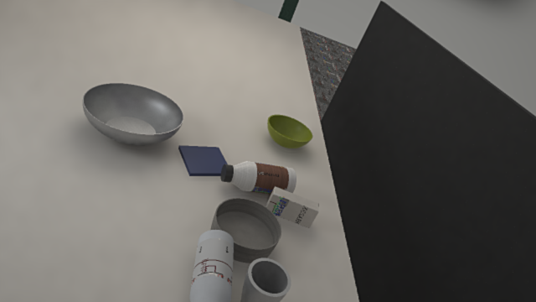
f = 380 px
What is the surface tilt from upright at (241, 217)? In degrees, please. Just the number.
90

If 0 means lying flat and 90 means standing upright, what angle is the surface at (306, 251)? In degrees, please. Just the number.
0

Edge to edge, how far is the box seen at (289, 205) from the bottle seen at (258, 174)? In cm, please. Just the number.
0.9

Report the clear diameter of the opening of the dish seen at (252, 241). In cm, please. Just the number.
9.9

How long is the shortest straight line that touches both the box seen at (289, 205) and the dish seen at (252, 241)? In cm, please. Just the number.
2.8

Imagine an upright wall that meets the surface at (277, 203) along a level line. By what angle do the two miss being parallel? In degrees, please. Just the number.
0

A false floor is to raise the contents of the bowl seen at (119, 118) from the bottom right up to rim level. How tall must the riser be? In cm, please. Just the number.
4.8

